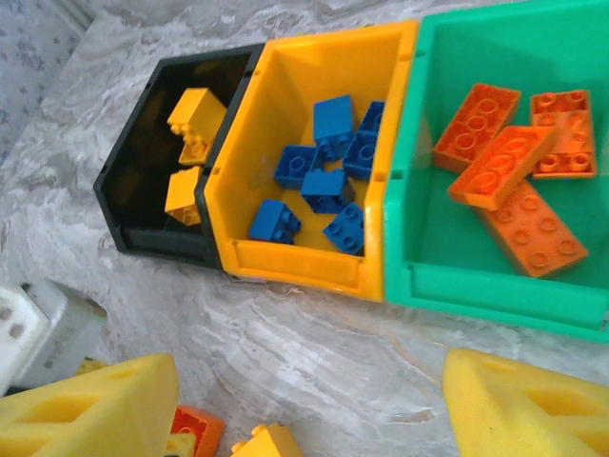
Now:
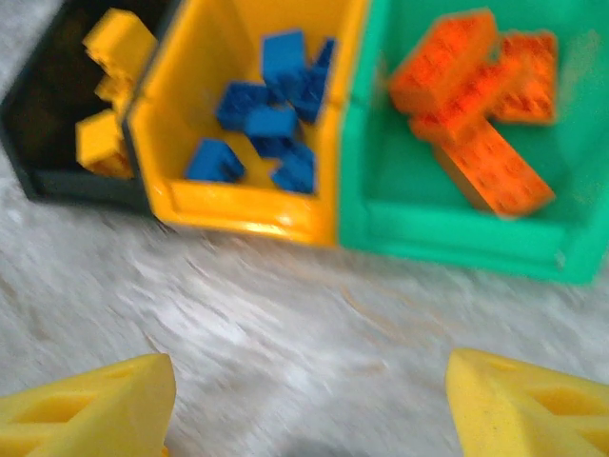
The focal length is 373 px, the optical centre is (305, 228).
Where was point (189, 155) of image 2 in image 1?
[252, 214]
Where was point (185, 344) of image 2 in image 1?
[249, 383]
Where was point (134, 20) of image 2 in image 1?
[208, 94]
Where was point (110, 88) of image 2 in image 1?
[188, 152]
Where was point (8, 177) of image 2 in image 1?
[103, 229]
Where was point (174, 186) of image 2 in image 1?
[239, 244]
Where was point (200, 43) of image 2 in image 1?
[260, 117]
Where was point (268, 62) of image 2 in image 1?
[320, 127]
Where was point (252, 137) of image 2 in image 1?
[306, 196]
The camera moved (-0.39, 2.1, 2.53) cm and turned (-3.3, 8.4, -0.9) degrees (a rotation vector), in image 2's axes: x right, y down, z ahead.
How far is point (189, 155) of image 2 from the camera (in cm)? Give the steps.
In image 1: (252, 214)
Lens distortion: small
Corrected for the turn = (252, 214) rotated by (3.3, -8.4, 0.9) degrees = (195, 190)
Shift in y = 190 - 155 = 35 px
Pixels from centre = 190 - 228 = -38 px
Depth = (focal length * move down - pixels from centre * move ahead) / shift = (373 * 2.1 - (-38) * 2.53) / 35 = (783.3 - (-96.14)) / 35 = 879.44 / 35 = 25.1 cm
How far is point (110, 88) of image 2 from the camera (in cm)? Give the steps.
In image 1: (188, 152)
Lens distortion: small
Corrected for the turn = (188, 152) rotated by (3.3, -8.4, 0.9) degrees = (124, 122)
Shift in y = 122 - 88 = 34 px
Pixels from centre = 122 - 228 = -106 px
Depth = (focal length * move down - pixels from centre * move ahead) / shift = (373 * 2.1 - (-106) * 2.53) / 34 = (783.3 - (-268.18)) / 34 = 1051.48 / 34 = 30.9 cm
